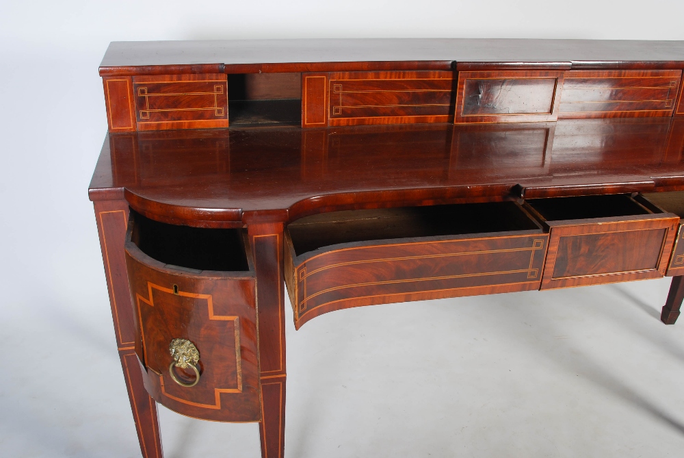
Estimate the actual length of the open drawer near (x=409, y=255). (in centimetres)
57cm

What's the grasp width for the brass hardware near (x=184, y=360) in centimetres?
6cm

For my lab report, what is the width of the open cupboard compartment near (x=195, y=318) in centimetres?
25cm

